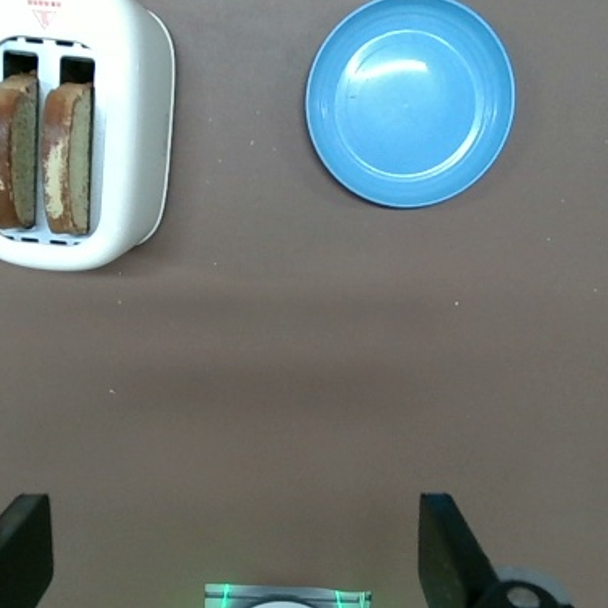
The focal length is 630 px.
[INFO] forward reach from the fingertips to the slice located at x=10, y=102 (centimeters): 26.3
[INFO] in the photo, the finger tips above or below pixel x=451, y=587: above
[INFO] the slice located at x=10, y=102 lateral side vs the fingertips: left
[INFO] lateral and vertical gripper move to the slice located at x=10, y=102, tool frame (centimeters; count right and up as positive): (-16.7, 15.1)
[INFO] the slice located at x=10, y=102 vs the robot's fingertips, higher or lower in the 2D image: higher
